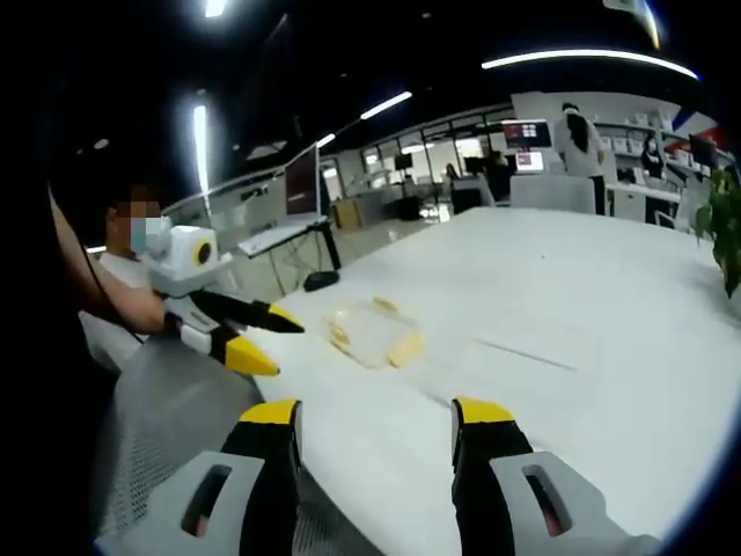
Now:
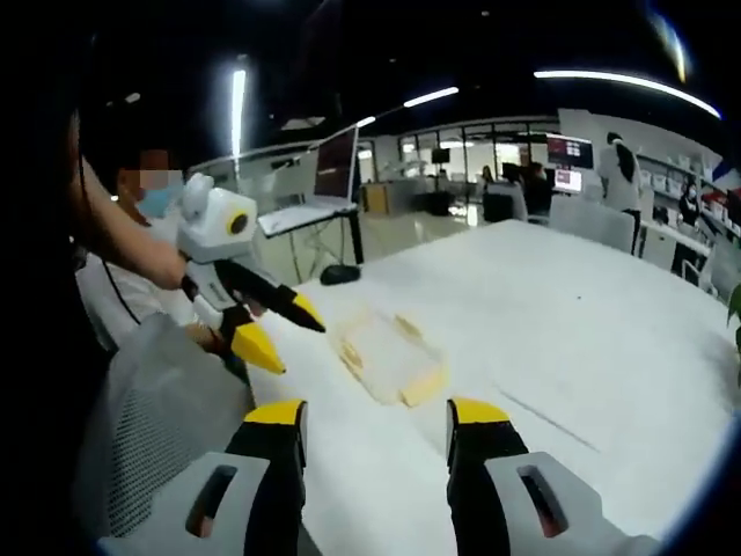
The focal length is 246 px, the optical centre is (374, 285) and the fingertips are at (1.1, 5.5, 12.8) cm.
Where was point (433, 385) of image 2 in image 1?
[417, 347]
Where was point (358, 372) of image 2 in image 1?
[347, 349]
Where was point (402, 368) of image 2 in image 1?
[386, 339]
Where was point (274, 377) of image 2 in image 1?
[271, 377]
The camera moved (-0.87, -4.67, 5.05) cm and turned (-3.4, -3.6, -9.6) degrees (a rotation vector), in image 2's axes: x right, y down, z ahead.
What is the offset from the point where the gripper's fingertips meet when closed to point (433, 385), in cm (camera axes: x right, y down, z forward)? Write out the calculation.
Same point in image 1: (417, 347)
Lens distortion: too large to triangulate
Estimated depth ≈ 27.8 cm
Right of the camera ≈ 7.3 cm
Down from the camera ≈ 12.2 cm
Offset = (right, down, depth) − fingertips = (7.3, 12.2, 27.8) − (1.1, 5.5, 12.8) = (6.2, 6.7, 15.0) cm
Is that point where the fingertips would close? no
